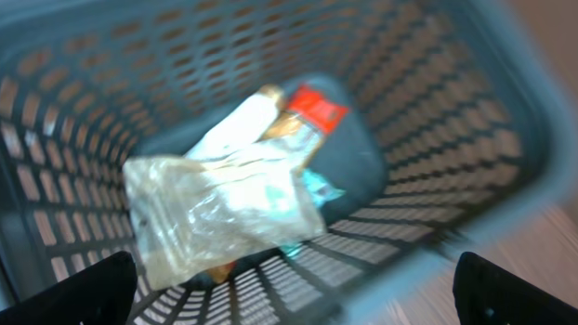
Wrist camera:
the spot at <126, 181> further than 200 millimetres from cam Yes
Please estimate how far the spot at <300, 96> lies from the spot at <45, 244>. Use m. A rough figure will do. The estimated distance from the spot at <45, 244> to the spot at <300, 96> is 0.35 metres.
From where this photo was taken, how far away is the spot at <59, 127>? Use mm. From the viewpoint of this photo, the spot at <59, 127> is 284 millimetres away.
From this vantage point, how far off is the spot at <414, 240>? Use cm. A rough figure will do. The distance between the lens and the spot at <414, 240> is 25 centimetres.
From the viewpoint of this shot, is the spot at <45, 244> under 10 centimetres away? No
